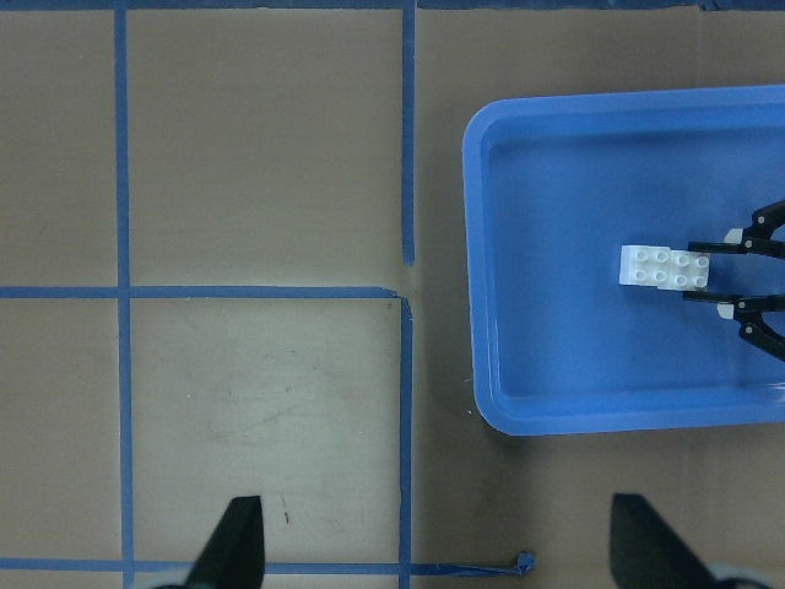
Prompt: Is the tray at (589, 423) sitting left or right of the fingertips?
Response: right

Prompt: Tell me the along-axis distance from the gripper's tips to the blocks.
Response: 30.5 centimeters

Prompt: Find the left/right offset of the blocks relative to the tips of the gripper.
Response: right 19.5 centimeters

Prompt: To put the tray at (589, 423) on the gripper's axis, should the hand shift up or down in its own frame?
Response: down

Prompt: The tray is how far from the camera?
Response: 45.5 centimeters

